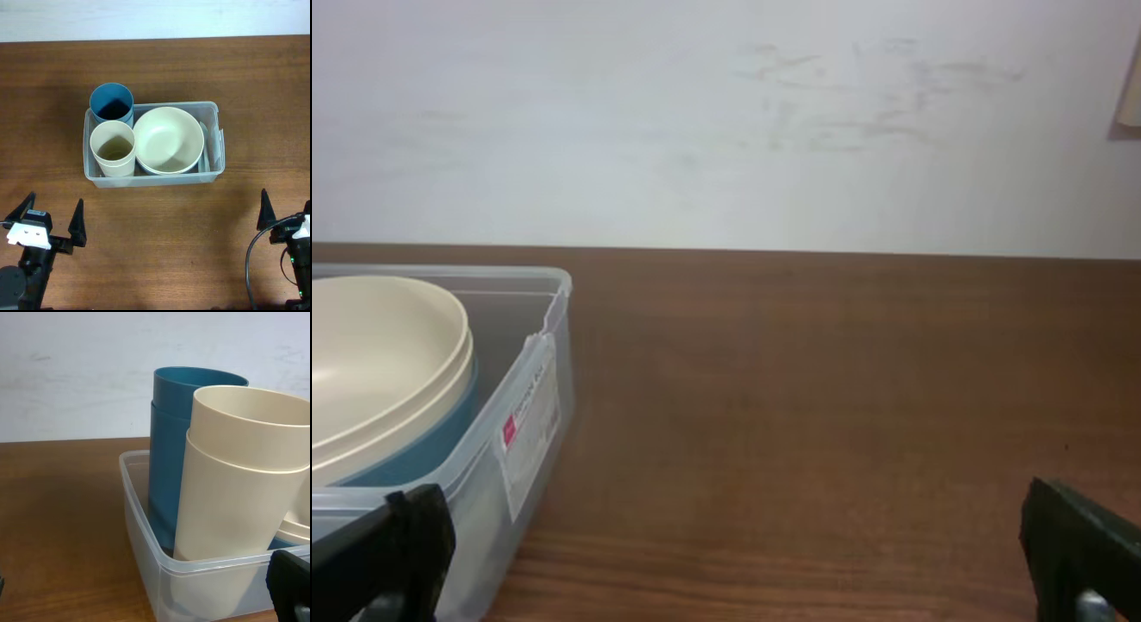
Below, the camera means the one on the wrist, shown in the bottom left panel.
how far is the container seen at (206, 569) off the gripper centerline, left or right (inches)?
right by 2.1 in

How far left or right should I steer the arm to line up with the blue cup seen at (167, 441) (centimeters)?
right by 3.0 cm

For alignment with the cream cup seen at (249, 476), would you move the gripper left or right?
right

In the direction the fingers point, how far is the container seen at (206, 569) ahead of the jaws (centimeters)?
8.3 cm

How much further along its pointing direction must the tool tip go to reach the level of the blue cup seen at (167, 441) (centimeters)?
18.8 cm

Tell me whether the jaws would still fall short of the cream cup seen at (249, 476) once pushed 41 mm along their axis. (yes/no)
yes

